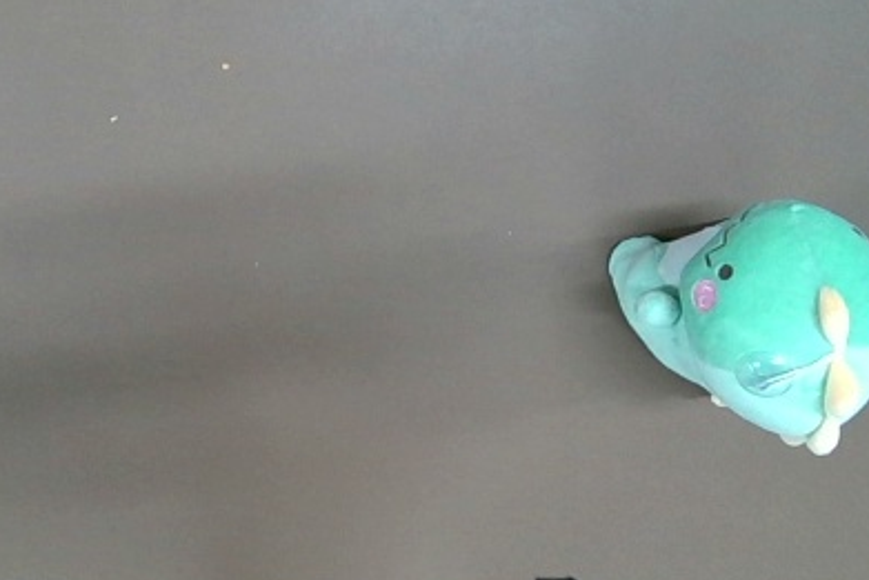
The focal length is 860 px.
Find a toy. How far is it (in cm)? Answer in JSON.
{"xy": [770, 307], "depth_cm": 41.7}
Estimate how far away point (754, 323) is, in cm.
42.1
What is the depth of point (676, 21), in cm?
54.3
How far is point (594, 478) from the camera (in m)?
0.627
